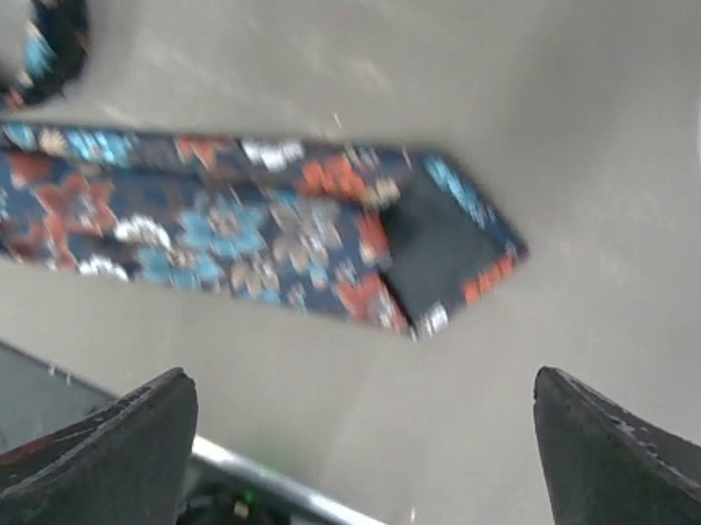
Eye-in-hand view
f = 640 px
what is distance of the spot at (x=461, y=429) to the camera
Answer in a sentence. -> Judging by eye, the spot at (x=461, y=429) is 297mm from the camera.
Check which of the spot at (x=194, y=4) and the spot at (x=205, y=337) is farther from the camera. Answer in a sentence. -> Of the spot at (x=194, y=4) and the spot at (x=205, y=337), the one sitting further away is the spot at (x=205, y=337).
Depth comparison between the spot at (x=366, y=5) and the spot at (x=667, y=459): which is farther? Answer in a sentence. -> Between the spot at (x=366, y=5) and the spot at (x=667, y=459), the object deeper in the scene is the spot at (x=366, y=5).
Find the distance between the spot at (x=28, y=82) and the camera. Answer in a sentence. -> The distance between the lens and the spot at (x=28, y=82) is 259mm.
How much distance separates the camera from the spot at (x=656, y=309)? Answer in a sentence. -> The distance from the camera to the spot at (x=656, y=309) is 255mm.
